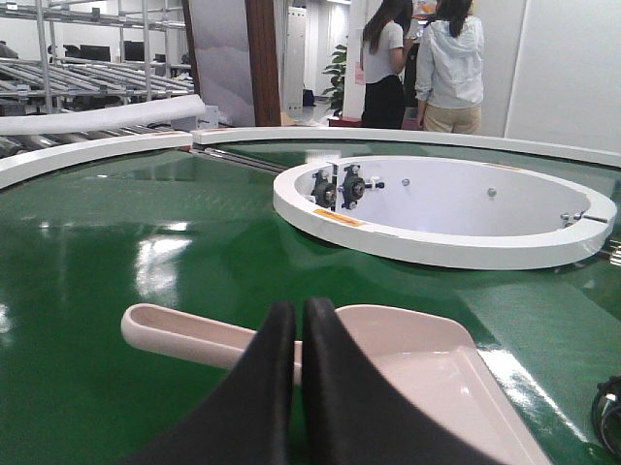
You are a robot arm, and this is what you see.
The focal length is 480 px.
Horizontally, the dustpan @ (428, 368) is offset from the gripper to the right.
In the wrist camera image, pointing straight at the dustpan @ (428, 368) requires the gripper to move down.
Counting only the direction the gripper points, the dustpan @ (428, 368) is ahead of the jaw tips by 0.227 metres.
